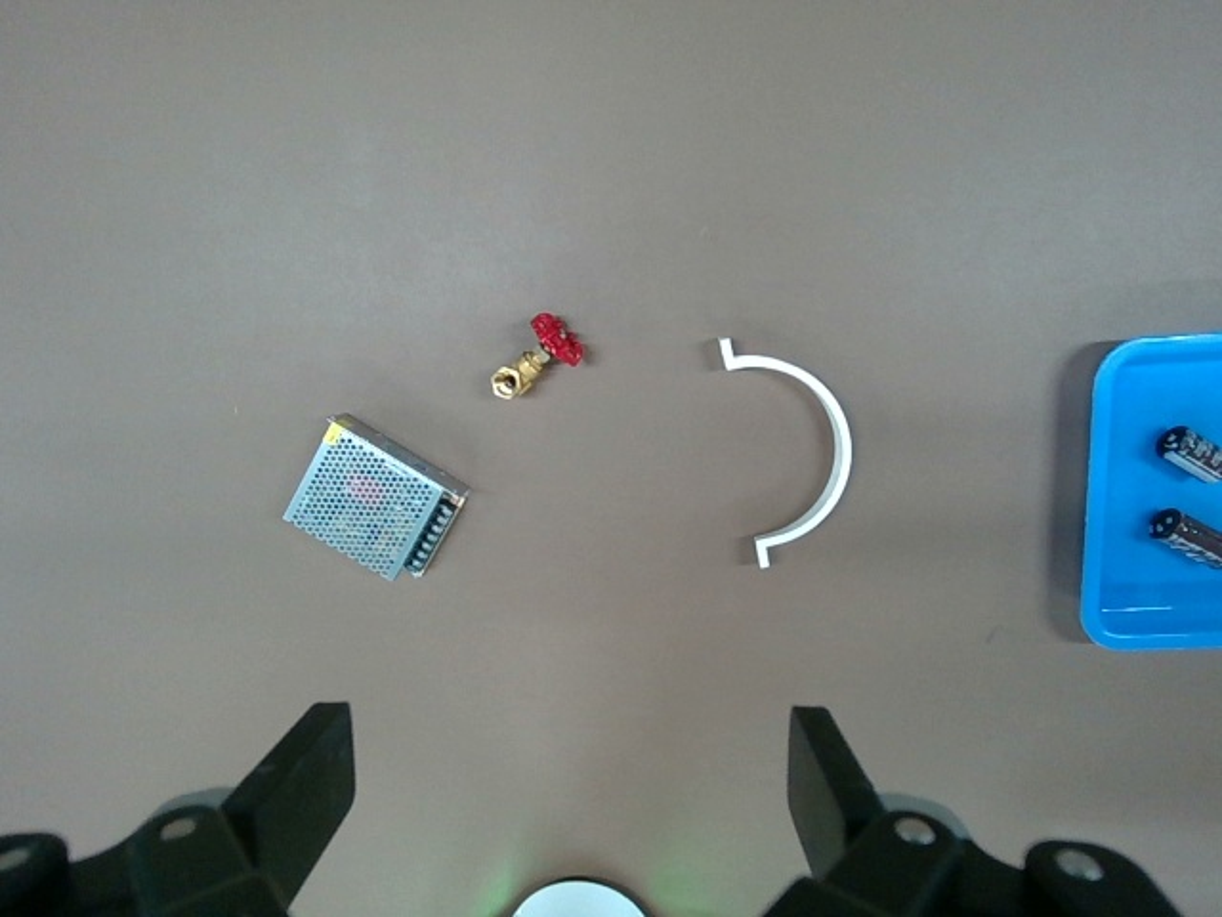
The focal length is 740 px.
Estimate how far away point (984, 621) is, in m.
0.660
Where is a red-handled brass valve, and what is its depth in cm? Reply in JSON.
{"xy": [558, 342], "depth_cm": 58.7}
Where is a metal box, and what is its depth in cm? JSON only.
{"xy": [371, 497], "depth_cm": 63.2}
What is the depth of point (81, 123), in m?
0.615
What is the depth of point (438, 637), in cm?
68.8
